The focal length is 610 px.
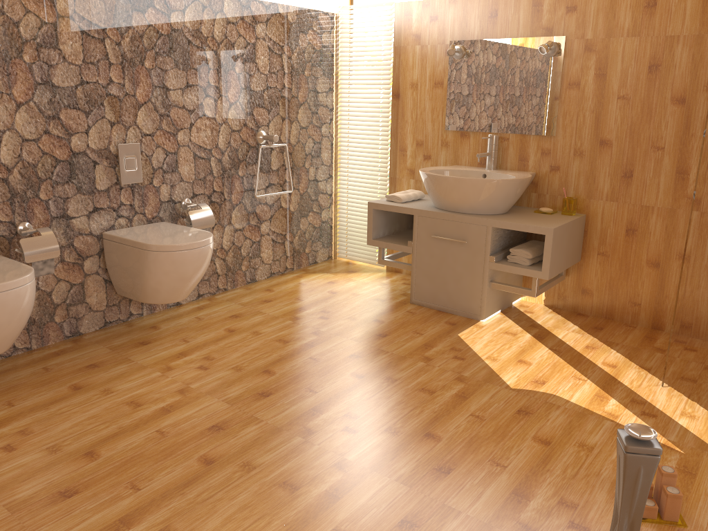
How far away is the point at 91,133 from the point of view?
290 cm

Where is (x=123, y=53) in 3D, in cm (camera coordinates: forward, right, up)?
(296, -111, 102)

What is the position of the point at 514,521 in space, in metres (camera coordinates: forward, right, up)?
(1.78, 0.47, -0.74)

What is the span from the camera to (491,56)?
3.54 metres

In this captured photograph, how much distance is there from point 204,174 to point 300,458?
1.94 meters

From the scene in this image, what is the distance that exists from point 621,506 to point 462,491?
24.0 inches

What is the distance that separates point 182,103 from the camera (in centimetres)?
327

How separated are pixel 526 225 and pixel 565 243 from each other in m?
0.27

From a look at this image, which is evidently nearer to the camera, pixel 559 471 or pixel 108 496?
pixel 108 496

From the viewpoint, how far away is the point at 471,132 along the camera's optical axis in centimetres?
371

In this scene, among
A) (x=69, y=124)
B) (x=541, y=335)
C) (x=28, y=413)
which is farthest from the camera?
(x=541, y=335)

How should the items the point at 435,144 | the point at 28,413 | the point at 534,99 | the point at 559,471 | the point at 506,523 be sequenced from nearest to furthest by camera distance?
1. the point at 506,523
2. the point at 559,471
3. the point at 28,413
4. the point at 534,99
5. the point at 435,144

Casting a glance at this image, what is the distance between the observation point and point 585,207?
3.39m

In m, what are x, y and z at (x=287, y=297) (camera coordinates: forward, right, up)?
(3.70, -0.40, -0.19)

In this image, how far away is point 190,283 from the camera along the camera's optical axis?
2.98 meters

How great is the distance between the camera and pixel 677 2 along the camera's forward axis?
9.61 feet

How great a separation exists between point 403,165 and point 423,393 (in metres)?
1.93

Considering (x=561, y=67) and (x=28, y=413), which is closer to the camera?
(x=28, y=413)

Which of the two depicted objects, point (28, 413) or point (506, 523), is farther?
point (28, 413)

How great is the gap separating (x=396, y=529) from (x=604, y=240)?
2234mm

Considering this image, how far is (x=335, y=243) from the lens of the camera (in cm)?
454

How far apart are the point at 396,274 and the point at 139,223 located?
1.76 m

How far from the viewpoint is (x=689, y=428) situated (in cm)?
231
